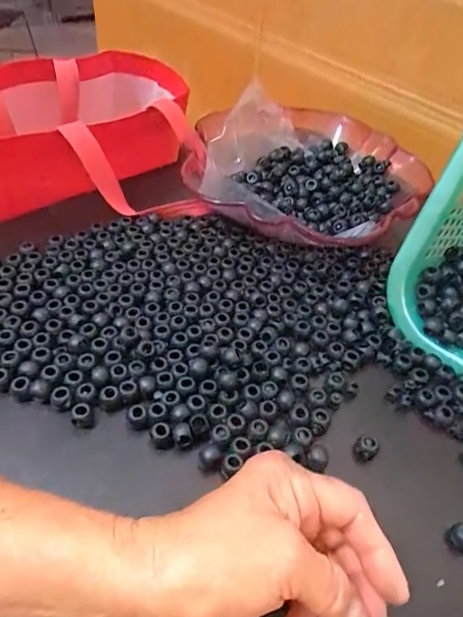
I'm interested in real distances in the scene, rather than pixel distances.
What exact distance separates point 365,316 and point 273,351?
0.090m

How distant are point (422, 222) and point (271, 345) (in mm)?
153

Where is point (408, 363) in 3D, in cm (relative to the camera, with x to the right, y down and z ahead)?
(14.1, 4.4, 38.3)

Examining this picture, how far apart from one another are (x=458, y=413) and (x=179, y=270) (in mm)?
253

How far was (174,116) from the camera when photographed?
0.546 m

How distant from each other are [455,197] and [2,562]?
0.370 m

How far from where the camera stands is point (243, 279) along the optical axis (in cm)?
42.4

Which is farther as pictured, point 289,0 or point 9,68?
point 289,0

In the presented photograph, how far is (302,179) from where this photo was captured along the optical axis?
0.515 meters

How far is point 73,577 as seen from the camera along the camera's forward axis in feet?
0.678

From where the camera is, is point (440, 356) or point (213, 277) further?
point (213, 277)

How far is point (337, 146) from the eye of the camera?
22.21 inches

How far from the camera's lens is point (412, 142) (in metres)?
0.599

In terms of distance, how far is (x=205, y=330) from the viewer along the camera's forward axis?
38.2 cm

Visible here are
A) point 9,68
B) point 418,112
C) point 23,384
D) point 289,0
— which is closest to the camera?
point 23,384

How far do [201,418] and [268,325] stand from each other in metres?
0.100

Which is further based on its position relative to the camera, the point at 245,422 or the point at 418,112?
the point at 418,112

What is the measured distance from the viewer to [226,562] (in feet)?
0.670

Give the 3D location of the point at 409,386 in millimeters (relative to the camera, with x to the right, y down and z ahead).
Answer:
(137, 60, 368)

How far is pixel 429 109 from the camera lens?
586 millimetres

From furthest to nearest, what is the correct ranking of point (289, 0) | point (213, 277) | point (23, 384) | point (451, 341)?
point (289, 0) > point (213, 277) > point (451, 341) > point (23, 384)

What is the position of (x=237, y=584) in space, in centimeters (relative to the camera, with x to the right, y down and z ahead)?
(0.2, 11.6, 20.1)

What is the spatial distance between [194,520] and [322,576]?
63mm
